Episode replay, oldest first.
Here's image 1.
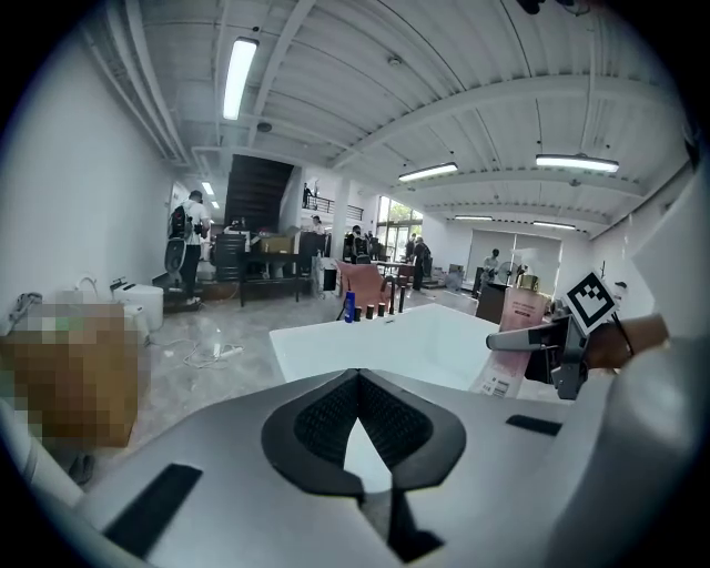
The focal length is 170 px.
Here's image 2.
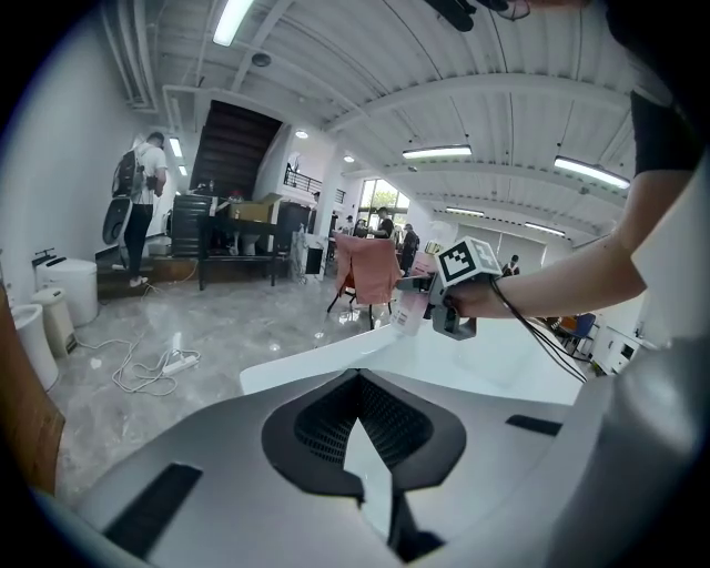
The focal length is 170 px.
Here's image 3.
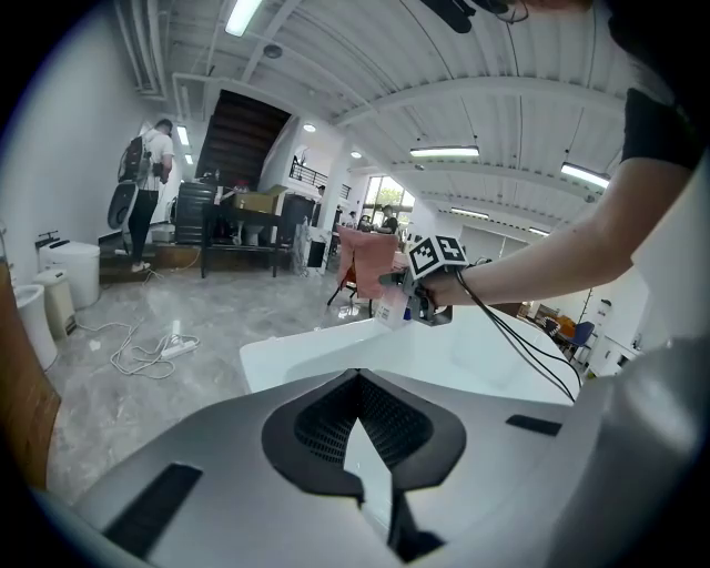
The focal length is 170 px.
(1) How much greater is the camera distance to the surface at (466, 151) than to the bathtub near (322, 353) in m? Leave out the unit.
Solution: 1.59
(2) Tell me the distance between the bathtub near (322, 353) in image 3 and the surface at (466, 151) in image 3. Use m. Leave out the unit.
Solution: 3.19
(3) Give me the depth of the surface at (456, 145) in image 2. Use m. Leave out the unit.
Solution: 1.88
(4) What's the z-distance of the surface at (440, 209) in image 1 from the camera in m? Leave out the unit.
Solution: 4.83
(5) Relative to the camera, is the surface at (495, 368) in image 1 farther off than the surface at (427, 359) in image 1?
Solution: no
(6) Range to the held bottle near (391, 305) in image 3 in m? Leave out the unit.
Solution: 0.41
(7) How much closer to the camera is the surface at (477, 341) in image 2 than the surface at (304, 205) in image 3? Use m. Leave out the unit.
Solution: 1.80
